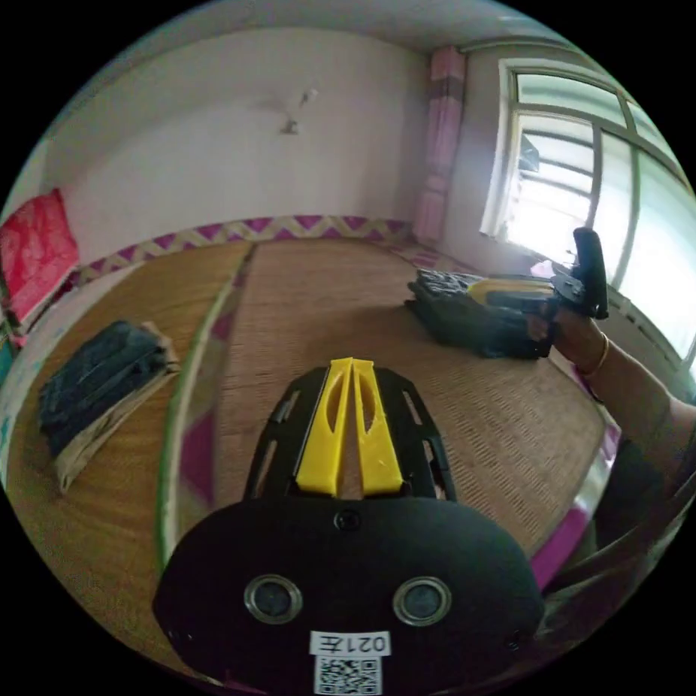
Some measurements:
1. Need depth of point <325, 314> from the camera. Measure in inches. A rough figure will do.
25 inches
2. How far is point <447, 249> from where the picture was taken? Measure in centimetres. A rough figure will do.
155 centimetres
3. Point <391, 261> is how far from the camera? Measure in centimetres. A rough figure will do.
119 centimetres
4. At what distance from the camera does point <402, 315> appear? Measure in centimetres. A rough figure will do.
67 centimetres
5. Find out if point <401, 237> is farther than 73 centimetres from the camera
yes
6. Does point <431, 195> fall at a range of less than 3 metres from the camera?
yes
